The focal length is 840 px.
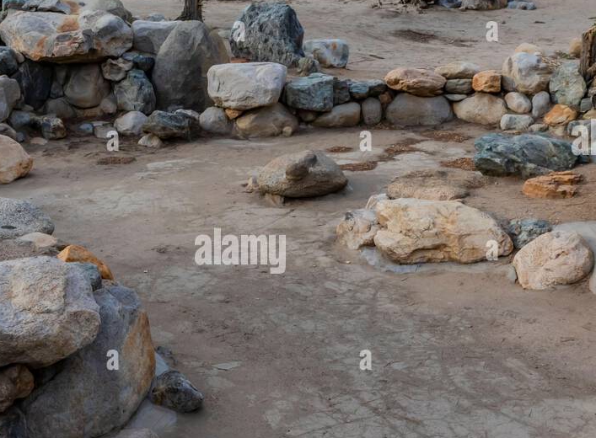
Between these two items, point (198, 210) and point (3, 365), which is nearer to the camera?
point (3, 365)

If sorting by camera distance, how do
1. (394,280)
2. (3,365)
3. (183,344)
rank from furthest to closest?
(394,280)
(183,344)
(3,365)

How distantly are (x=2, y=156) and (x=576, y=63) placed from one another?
343 inches

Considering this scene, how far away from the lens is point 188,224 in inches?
377

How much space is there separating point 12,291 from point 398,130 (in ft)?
32.7

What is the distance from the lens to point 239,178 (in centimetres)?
1140

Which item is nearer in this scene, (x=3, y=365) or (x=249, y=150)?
(x=3, y=365)

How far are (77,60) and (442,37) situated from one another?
30.8 feet

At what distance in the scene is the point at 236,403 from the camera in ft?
19.3

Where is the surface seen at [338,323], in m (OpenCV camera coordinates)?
(0.34, 0.88, 7.09)

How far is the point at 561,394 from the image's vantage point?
5.92 m

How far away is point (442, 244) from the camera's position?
8295 millimetres

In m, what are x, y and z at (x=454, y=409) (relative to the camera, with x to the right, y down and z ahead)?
(1.07, 1.30, 5.75)

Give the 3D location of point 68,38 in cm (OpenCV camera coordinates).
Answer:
(-387, -304, 1431)

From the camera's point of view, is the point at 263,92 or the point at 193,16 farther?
the point at 193,16

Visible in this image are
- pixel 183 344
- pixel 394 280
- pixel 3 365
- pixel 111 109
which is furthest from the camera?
pixel 111 109

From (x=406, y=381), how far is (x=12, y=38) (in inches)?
444

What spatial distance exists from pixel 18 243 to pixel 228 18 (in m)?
15.4

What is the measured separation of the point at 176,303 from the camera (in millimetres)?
7472

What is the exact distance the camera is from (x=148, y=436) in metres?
5.31

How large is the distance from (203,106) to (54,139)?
2.69 meters

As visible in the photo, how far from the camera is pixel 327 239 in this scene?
9017mm

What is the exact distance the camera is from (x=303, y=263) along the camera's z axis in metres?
8.38
